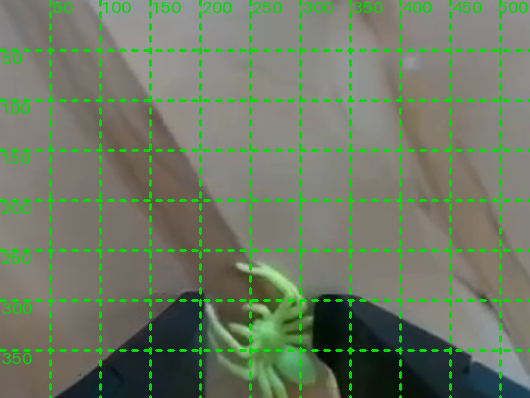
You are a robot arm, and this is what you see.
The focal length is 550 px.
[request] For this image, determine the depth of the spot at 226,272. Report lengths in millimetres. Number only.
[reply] 96
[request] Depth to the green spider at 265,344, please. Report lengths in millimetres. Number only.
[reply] 99
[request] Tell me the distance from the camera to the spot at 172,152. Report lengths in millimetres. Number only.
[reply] 91
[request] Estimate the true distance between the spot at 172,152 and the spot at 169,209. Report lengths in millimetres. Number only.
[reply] 10
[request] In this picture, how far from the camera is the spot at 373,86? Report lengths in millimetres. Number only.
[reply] 88
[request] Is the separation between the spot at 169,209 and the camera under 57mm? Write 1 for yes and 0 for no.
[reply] 0
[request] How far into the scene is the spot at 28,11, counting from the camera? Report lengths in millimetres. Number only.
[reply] 84
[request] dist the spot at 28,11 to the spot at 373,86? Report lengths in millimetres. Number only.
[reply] 55
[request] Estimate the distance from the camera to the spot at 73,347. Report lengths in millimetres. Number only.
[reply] 100
